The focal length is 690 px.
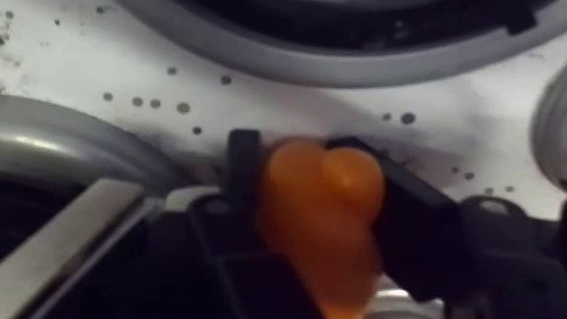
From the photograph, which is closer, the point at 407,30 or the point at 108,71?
the point at 407,30

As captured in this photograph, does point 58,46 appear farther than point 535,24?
Yes

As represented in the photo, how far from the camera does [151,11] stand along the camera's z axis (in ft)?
0.43

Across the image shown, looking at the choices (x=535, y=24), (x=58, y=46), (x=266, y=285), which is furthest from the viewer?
(x=58, y=46)

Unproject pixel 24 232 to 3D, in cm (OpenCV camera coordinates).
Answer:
(-6.6, 1.9, 17.0)

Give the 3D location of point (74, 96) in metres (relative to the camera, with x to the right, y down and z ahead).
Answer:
(-0.050, -0.015, 0.159)

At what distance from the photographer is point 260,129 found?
0.17 meters

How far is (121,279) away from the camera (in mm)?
113

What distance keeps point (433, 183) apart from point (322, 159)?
0.04 metres

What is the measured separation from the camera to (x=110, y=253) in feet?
0.37

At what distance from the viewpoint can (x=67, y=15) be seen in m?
0.14

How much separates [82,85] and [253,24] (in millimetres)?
49

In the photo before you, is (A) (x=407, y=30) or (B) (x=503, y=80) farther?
(B) (x=503, y=80)

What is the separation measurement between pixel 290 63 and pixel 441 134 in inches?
1.76

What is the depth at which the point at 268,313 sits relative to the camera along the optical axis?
90 millimetres

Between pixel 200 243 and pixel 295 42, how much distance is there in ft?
0.15

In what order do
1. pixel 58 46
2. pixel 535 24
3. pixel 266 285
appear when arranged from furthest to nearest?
1. pixel 58 46
2. pixel 535 24
3. pixel 266 285

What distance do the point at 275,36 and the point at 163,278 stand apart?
2.00 inches

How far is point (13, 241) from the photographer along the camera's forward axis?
17.1cm

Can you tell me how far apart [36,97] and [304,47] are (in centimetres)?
6.9

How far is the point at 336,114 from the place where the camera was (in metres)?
0.16

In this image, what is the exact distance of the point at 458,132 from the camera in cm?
16.2

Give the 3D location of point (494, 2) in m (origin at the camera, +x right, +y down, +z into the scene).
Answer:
(0.037, -0.028, 0.127)
